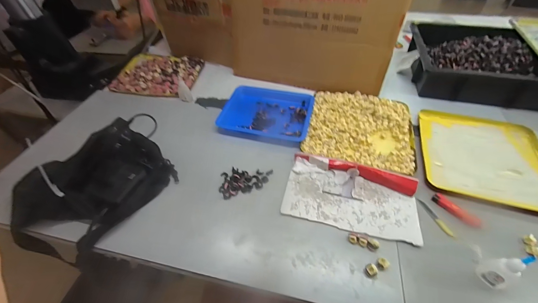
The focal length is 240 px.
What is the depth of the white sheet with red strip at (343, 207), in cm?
44.5
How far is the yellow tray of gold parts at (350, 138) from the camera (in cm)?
55.6
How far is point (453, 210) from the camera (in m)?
0.42
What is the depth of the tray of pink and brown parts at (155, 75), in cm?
74.2
